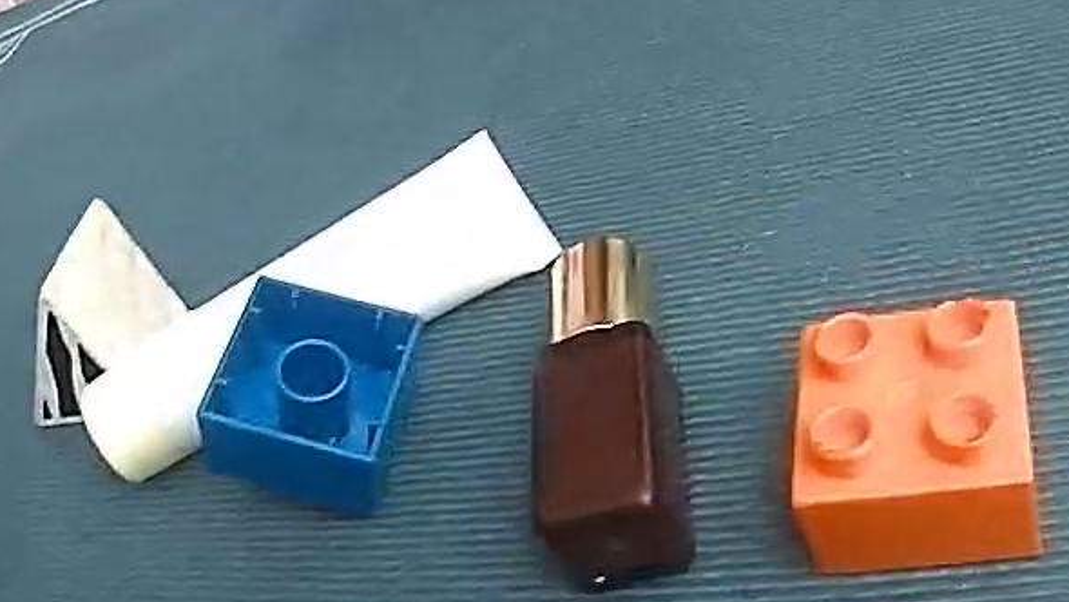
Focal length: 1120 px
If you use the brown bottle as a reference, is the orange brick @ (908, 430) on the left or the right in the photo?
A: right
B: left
A
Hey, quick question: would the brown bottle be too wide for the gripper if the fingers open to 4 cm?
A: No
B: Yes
A
